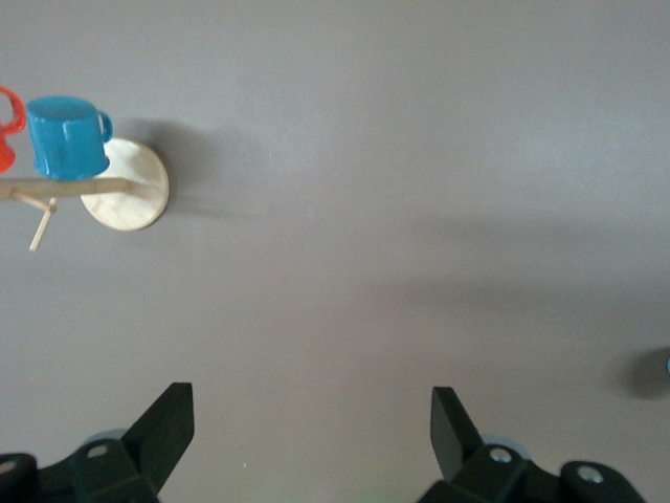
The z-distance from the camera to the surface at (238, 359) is 63 cm.
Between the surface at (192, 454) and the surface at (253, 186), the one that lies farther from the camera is the surface at (192, 454).
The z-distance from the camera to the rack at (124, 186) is 56 cm.
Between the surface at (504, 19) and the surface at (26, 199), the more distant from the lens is the surface at (504, 19).
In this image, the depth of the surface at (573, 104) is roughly 54 cm.
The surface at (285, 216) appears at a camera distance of 59 cm.
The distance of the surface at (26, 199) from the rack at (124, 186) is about 19 cm.
